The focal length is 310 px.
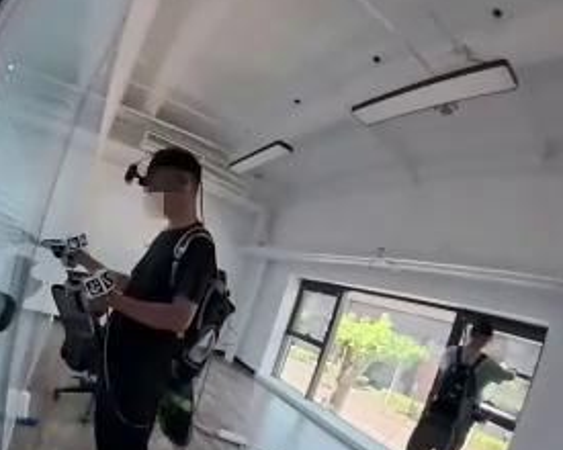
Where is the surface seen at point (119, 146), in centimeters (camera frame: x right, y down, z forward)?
(-212.1, -116.1, 394.0)

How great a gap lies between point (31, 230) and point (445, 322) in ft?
11.57

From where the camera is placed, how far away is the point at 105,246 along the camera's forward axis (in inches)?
148.35

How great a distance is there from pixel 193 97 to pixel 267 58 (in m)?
1.16

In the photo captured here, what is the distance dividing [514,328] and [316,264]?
2.54m

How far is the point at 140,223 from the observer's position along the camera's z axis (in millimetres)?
4039

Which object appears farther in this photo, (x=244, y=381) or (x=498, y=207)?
(x=244, y=381)

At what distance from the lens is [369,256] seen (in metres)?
3.38

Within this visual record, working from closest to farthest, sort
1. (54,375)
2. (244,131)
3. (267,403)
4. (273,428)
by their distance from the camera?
1. (54,375)
2. (273,428)
3. (267,403)
4. (244,131)

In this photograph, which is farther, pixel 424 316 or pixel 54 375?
pixel 424 316

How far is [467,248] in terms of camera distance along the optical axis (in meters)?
2.81

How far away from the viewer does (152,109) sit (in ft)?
12.92

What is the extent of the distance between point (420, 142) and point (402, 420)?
288.4cm

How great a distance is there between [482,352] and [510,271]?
28.69 inches

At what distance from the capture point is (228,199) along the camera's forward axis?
16.129 ft

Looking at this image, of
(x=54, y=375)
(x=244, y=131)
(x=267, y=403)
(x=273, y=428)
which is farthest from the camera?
(x=244, y=131)

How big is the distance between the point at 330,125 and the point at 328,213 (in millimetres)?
1347

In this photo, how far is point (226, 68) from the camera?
3135 mm

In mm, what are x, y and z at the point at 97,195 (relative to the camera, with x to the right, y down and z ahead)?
(-2406, -504, 3766)

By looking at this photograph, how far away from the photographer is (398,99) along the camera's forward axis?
7.279 ft

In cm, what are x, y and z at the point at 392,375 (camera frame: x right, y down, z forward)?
(128.0, 158.6, 311.9)

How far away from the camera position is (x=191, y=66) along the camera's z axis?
3.15 m

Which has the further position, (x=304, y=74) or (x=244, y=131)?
(x=244, y=131)
